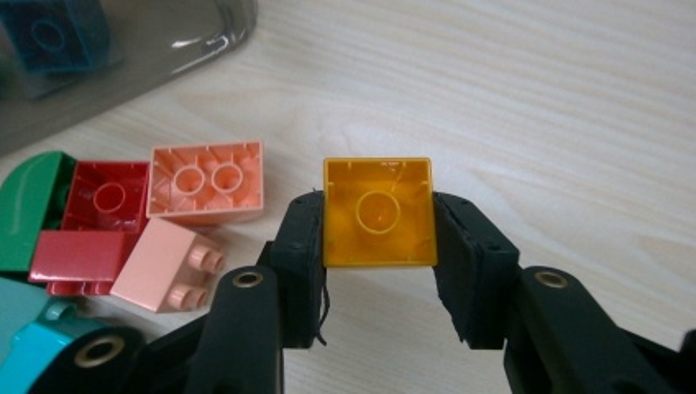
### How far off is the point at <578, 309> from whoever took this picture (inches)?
About 2.4 in from the camera.

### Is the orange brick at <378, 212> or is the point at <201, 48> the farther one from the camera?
The point at <201, 48> is further.

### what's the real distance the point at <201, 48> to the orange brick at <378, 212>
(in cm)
Approximately 15.3 cm.

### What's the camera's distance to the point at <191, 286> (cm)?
I'd estimate 13.8 cm.

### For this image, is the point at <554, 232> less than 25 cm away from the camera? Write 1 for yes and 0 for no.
1

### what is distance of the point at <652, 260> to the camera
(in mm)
Close to 170 mm.

